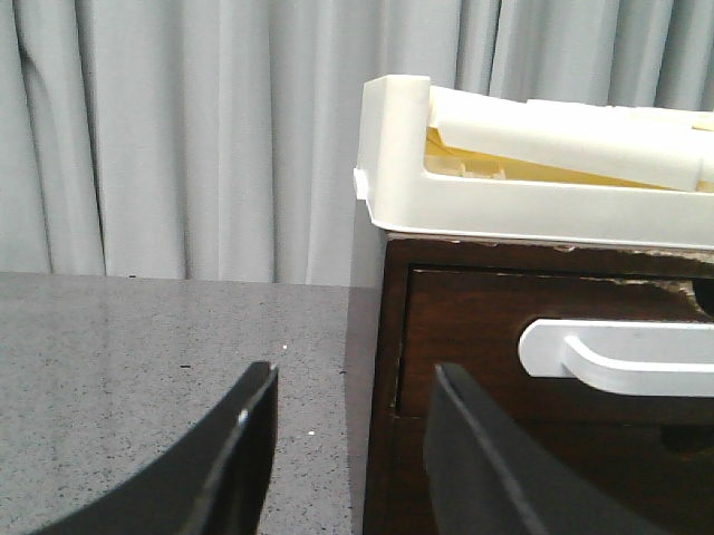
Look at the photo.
<question>gripper goes 10 cm forward, fingertips short of the white bar handle near (551, 348)?</question>
<answer>yep</answer>
<question>Camera stays still; the white bar handle near (551, 348) moves. Right or left to be horizontally centred?</question>
<answer>left</answer>
<question>From the drawer near (466, 318), in which camera directions and by how much does the white bar handle near (551, 348) lie? Left/right, up/down, forward/back please. Round it.</question>
<answer>4 cm to the right, then 1 cm down, then 0 cm forward</answer>
